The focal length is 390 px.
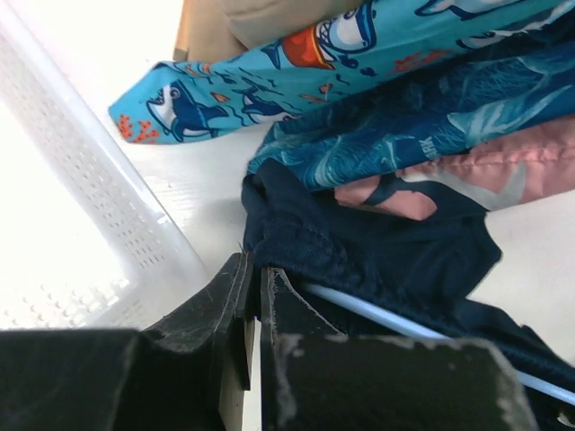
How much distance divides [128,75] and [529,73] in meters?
0.32

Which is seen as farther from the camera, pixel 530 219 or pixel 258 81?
pixel 530 219

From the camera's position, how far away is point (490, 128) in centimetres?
23.7

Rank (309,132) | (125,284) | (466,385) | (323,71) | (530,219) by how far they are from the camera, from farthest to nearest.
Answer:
(530,219)
(309,132)
(125,284)
(323,71)
(466,385)

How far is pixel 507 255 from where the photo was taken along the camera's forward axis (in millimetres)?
540

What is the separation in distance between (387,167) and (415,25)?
0.12m

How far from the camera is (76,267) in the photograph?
329 mm

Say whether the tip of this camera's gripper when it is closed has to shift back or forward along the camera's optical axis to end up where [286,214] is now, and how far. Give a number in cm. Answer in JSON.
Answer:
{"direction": "forward", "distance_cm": 2.4}

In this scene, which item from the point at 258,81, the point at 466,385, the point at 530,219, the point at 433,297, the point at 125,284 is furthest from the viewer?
the point at 530,219

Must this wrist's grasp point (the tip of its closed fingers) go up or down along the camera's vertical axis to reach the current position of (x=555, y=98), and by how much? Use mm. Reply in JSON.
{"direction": "up", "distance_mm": 82}

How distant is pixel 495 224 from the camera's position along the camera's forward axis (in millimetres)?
536

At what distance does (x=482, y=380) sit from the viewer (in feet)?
0.10

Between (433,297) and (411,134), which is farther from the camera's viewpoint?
(433,297)

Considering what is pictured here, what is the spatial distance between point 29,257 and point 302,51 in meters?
0.27

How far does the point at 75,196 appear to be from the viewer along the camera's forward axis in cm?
33.2

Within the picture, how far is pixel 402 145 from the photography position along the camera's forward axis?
11.11 inches

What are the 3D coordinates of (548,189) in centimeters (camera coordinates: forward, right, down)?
(28.7, 18.7, -1.8)

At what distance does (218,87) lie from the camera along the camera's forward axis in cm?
33.3

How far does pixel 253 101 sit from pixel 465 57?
0.18 metres

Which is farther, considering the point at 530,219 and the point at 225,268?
the point at 530,219

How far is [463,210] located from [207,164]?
0.24 m

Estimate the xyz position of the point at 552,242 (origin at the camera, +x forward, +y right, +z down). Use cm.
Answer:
(58.1, 38.7, 4.0)

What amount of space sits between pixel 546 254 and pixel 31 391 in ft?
2.21

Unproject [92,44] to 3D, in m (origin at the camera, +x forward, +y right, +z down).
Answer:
(0.351, -0.181, -0.158)

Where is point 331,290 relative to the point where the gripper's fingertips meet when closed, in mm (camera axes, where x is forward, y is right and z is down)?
(7, 29, 12)

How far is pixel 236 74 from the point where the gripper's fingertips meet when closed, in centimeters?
18.9

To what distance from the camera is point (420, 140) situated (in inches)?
10.64
